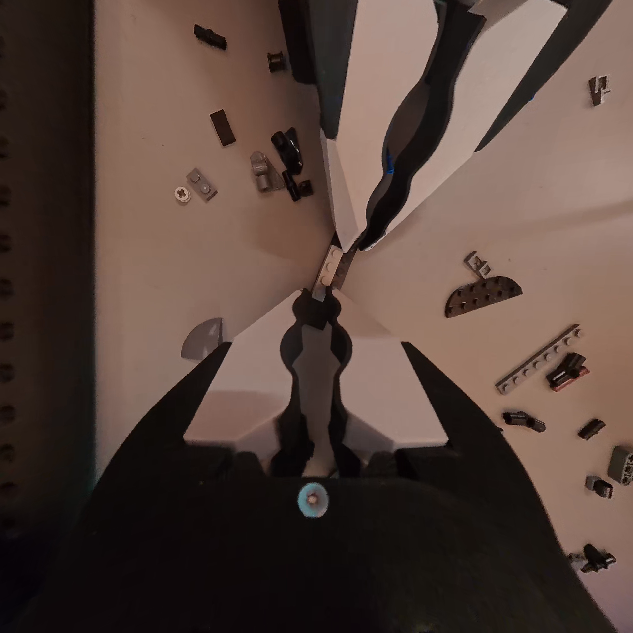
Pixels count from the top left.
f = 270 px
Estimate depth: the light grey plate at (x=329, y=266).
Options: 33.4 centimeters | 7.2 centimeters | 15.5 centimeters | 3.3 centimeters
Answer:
15.5 centimeters
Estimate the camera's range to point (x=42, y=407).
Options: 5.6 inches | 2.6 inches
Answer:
5.6 inches
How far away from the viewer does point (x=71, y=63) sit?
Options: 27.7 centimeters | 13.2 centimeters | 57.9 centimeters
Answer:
13.2 centimeters
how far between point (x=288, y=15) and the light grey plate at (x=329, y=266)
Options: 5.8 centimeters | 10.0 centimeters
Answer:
10.0 centimeters
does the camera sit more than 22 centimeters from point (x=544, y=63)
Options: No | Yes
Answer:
No
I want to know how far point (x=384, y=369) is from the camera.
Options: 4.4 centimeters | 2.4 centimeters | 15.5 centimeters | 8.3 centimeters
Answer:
8.3 centimeters
